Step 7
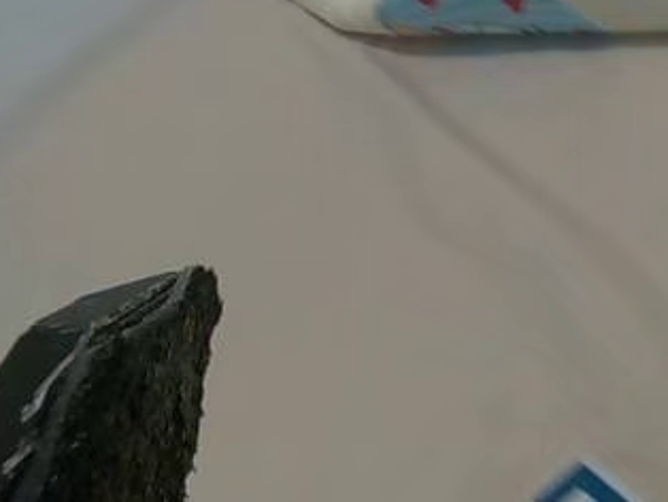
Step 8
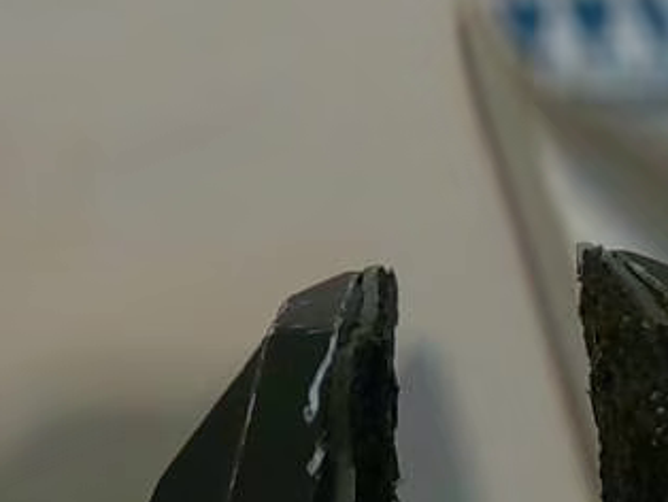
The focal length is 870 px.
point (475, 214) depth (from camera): 16.6 centimeters.
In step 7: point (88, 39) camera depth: 84.9 centimeters.
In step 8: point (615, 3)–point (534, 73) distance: 3.1 centimeters.
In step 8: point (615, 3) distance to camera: 19.4 centimeters.
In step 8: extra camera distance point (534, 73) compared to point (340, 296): 9.1 centimeters.
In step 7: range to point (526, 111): 47.0 centimeters.
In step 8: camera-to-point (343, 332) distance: 8.2 centimeters.
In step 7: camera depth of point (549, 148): 44.4 centimeters.
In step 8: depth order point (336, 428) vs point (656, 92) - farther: Point (656, 92).
